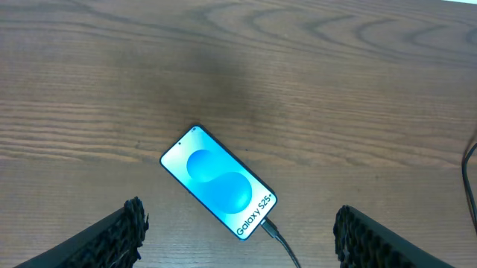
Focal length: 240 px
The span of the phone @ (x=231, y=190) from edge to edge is 76 mm.
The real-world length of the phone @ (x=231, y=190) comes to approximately 155 mm.
